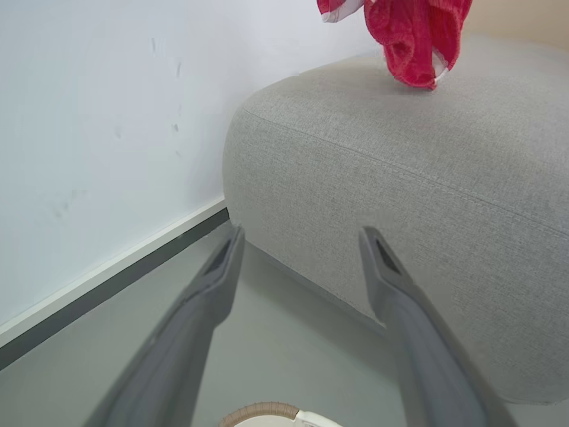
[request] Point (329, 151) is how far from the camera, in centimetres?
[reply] 34.5 cm
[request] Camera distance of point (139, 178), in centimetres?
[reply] 50.0 cm
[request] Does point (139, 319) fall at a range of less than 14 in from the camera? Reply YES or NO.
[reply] NO
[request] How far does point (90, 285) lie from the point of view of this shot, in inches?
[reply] 19.3 in
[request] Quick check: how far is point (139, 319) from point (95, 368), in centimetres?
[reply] 9.5 cm
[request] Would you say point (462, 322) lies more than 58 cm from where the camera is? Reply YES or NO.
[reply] NO
